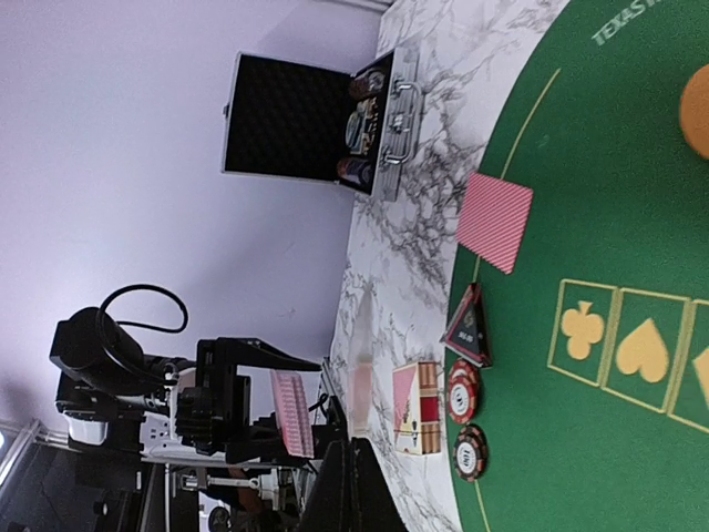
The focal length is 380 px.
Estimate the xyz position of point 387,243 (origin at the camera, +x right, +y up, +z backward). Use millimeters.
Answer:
(56, 27, -512)

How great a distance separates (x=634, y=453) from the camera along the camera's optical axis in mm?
137

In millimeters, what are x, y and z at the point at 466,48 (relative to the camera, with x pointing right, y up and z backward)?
(122, 216, -330)

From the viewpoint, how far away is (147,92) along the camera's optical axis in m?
0.577

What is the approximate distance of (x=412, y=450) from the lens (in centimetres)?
33.4

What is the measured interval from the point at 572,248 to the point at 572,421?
0.104 meters

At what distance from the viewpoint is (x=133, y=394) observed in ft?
0.952

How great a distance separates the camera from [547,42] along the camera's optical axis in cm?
21.9

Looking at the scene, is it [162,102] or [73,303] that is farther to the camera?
[73,303]

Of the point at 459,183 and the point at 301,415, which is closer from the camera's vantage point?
the point at 301,415

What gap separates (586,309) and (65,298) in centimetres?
84.4

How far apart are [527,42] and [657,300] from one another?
0.706 ft

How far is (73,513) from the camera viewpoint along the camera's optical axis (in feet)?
10.389

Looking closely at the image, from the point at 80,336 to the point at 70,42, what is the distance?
24.40 inches

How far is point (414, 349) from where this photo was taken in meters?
0.405

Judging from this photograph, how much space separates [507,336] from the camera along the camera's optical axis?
0.840 feet

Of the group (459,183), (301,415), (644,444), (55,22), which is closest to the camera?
(644,444)

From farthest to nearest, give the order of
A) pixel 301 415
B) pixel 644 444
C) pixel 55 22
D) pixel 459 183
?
1. pixel 55 22
2. pixel 459 183
3. pixel 301 415
4. pixel 644 444

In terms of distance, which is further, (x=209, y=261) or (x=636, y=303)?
(x=209, y=261)

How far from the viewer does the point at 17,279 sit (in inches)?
23.61

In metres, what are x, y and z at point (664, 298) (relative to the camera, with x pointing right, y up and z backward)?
(0.153, -0.017, -0.138)

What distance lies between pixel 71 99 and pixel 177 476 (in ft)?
3.345

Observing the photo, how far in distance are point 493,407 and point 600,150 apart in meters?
0.193
